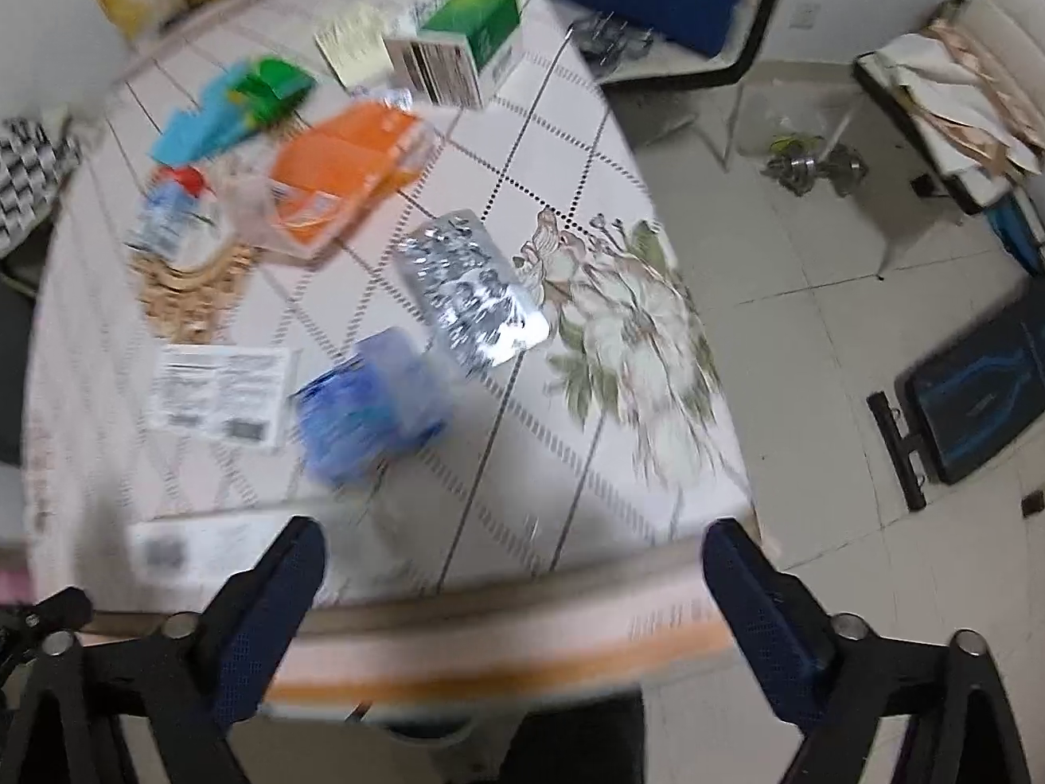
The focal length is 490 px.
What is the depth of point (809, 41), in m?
1.04
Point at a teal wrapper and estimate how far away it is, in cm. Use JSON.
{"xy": [199, 133], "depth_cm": 37.8}
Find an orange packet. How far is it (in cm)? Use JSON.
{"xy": [346, 173], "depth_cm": 30.3}
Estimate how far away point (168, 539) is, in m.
0.29
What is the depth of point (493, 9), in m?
0.29
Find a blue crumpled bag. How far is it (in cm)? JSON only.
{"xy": [374, 403], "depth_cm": 28.2}
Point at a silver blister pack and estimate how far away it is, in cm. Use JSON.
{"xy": [473, 292], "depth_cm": 30.5}
